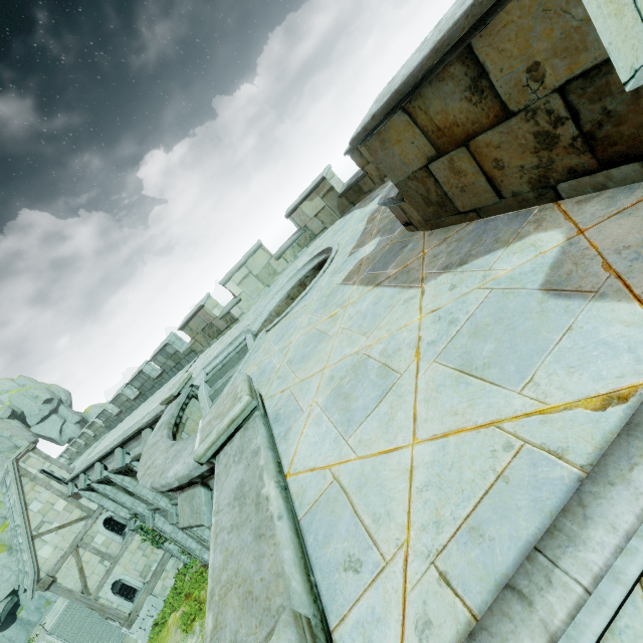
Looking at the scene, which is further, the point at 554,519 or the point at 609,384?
the point at 609,384

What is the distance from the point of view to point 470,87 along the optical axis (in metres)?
2.29

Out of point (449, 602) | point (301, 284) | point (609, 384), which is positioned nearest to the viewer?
point (449, 602)

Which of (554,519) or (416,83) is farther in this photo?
(416,83)

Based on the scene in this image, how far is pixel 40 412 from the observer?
4538 centimetres

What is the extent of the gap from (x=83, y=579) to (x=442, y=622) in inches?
1094

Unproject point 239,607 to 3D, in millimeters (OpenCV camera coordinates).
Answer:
(-456, 1592, 1791)

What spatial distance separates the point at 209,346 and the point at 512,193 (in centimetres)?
1295

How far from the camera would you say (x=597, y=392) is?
53.6 inches

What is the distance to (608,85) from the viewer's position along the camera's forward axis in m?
1.75

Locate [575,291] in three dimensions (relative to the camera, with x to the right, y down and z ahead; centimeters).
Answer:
(142, -17, 180)

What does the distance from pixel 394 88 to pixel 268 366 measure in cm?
397

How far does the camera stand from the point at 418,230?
439 cm

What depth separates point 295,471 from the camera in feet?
8.51

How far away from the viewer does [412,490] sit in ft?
5.54

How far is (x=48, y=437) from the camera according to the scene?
45.8 m

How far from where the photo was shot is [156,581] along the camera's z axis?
2159 centimetres

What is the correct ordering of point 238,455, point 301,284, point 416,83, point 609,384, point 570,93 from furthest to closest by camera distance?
1. point 301,284
2. point 238,455
3. point 416,83
4. point 570,93
5. point 609,384

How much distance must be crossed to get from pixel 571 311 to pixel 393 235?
368 cm

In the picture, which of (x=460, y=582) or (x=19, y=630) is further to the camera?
(x=19, y=630)

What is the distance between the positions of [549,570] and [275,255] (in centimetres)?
1233

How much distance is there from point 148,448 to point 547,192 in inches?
329

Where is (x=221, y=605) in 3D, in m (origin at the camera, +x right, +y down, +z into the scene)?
(-0.59, 1.69, 1.91)
